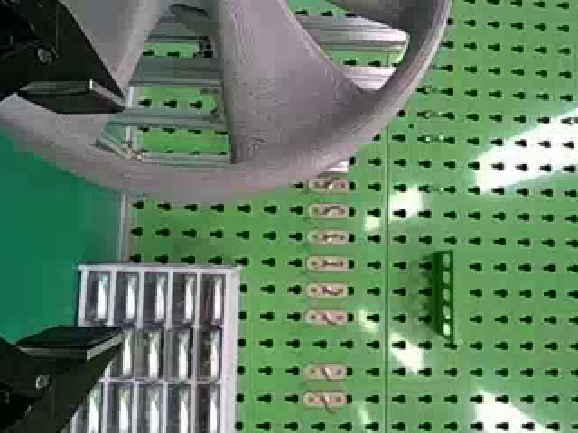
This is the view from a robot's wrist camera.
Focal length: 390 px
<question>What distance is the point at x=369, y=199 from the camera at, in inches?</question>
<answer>The point at x=369, y=199 sits about 29.5 in away.</answer>
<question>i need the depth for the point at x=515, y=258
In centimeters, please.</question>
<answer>The depth is 74.7 cm.</answer>
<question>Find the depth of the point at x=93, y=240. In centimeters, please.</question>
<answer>62.1 cm from the camera.</answer>
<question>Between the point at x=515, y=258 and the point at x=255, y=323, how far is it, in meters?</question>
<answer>Just about 0.517 m.</answer>
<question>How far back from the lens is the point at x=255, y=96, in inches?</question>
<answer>Estimated at 8.5 in.</answer>
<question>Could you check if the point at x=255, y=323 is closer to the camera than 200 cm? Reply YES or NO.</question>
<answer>YES.</answer>
